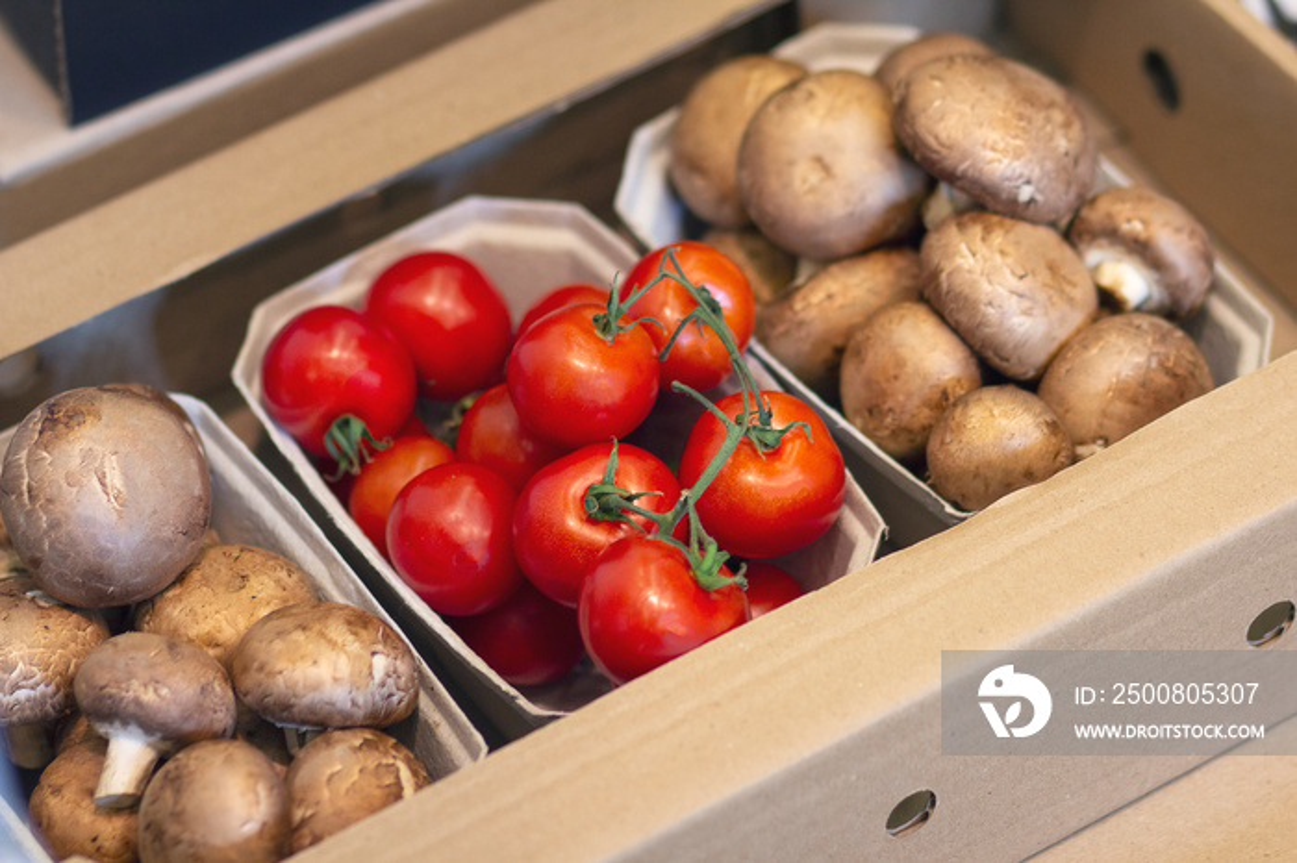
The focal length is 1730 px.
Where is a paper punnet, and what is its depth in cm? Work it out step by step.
Location: (875, 467)
Edge pixels: (625, 162), (1220, 384)
Span in pixels = √((1220 − 625)² + (384 − 162)²) = 635 px
Actual span ≈ 20.1 cm
Distance = focal length × actual span ÷ span in pixels = 1730 × 20.1 ÷ 635 = 54.8 cm
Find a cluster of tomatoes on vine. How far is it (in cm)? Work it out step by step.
Location: (562, 458)
Edge pixels: (262, 369), (823, 530)
Span in pixels = √((823 − 262)² + (530 − 369)²) = 584 px
Actual span ≈ 16.0 cm
Distance = focal length × actual span ÷ span in pixels = 1730 × 16.0 ÷ 584 = 47.4 cm
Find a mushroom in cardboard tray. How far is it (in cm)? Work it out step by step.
Location: (997, 136)
Edge pixels: (899, 84), (1092, 187)
Span in pixels = √((1092 − 899)² + (187 − 84)²) = 219 px
Actual span ≈ 6.5 cm
Distance = focal length × actual span ÷ span in pixels = 1730 × 6.5 ÷ 219 = 51.3 cm
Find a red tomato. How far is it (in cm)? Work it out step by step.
Location: (768, 480)
Edge pixels: (680, 463), (845, 495)
Span in pixels = √((845 − 680)² + (495 − 463)²) = 168 px
Actual span ≈ 4.5 cm
Distance = focal length × actual span ÷ span in pixels = 1730 × 4.5 ÷ 168 = 46.3 cm
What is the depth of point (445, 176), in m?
0.567
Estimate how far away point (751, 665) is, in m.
0.413
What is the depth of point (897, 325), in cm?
51.4
